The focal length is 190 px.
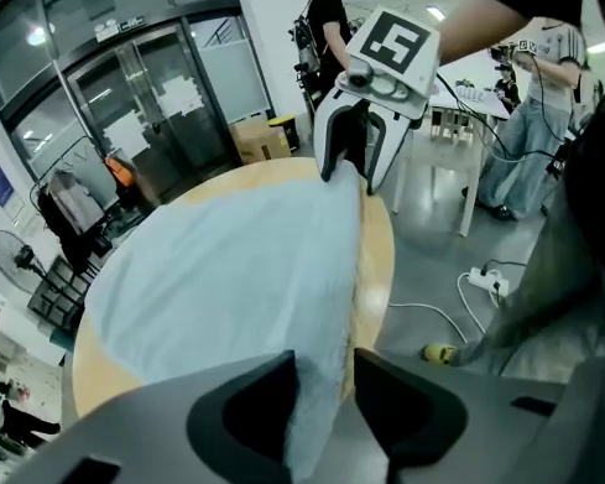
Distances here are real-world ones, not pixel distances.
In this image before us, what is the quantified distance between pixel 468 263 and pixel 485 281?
155 millimetres

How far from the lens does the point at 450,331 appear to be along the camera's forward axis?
0.63 meters

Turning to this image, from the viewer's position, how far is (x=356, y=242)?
17.2 cm

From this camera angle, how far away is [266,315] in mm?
129

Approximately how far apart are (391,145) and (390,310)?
0.83 meters

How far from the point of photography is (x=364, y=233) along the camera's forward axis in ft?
0.60

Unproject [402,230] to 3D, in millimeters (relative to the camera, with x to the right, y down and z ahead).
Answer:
(660, -83, 1132)

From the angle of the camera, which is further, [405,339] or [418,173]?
[418,173]

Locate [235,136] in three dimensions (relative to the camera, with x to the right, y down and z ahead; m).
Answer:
(-0.993, -1.551, 2.541)

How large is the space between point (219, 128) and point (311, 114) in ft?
4.60

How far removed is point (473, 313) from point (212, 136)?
3.46 metres

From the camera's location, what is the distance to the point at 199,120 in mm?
2328

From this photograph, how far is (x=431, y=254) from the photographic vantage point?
940 millimetres

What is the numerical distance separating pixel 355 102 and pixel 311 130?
321.7 cm

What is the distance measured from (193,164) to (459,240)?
3.25m

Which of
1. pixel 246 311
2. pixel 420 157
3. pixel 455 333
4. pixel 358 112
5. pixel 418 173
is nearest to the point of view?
pixel 246 311

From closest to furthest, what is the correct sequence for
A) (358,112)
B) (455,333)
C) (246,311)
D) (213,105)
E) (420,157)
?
(246,311)
(358,112)
(455,333)
(420,157)
(213,105)

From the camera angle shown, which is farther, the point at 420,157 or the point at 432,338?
the point at 420,157

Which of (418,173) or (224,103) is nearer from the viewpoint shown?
(418,173)

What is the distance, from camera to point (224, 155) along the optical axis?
2.78 meters

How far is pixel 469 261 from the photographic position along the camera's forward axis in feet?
2.69

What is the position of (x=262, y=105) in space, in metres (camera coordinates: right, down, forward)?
(-0.709, -2.337, 2.857)

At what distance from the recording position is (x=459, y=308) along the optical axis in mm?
676
